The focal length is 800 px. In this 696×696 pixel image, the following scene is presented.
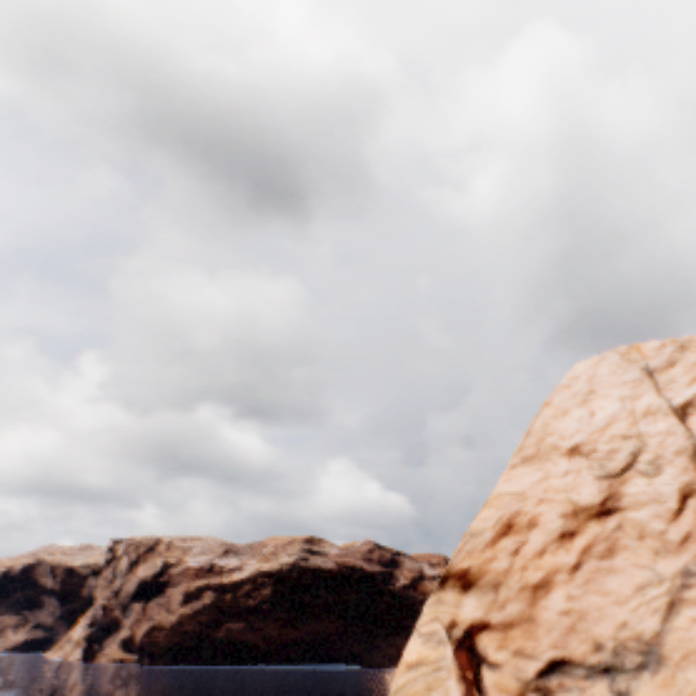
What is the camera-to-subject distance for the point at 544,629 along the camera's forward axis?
43652mm

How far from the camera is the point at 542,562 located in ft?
152

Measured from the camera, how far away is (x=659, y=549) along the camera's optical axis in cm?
4362

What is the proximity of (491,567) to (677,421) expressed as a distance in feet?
49.9

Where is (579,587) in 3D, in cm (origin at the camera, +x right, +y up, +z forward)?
(1371, -1416, 4417)

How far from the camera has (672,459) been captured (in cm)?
4731

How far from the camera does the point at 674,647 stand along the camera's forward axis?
38.8m

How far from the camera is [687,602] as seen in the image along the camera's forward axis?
4017 centimetres

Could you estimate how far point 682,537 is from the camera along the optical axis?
43.5m

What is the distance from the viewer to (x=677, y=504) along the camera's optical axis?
4513cm

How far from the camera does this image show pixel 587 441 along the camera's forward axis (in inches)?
2019

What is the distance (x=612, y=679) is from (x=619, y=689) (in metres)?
0.73

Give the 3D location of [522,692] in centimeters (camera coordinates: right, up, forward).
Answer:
(980, -1945, 4165)

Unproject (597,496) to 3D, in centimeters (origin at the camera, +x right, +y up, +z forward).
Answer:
(1588, -953, 4822)
